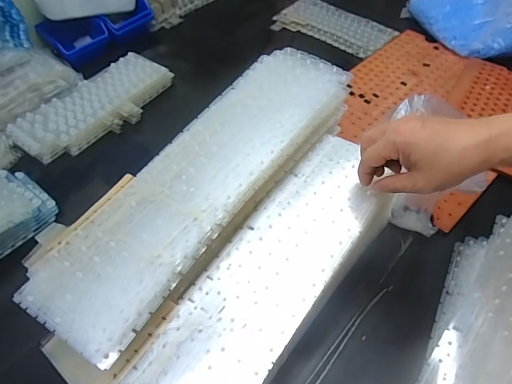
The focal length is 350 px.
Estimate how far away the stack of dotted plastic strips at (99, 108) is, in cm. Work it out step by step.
Endpoints: (23, 150), (166, 68)
Physical size ≈ 32.6 cm
Size in the image = √((166 − 23)² + (150 − 68)²) = 165 px
Distance = focal length × physical size ÷ size in the image = 350 × 32.6 ÷ 165 = 69.2 cm
